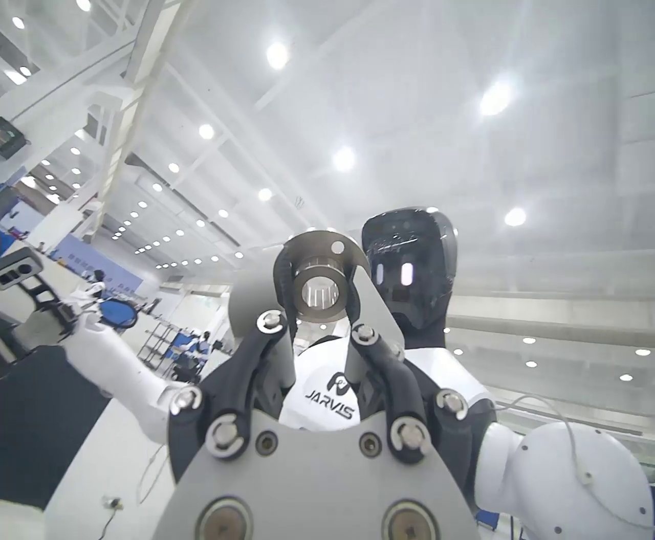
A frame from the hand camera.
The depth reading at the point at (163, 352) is 5.6 m.
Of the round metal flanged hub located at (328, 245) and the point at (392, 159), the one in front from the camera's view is the round metal flanged hub located at (328, 245).
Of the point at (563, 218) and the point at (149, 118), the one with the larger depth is the point at (149, 118).
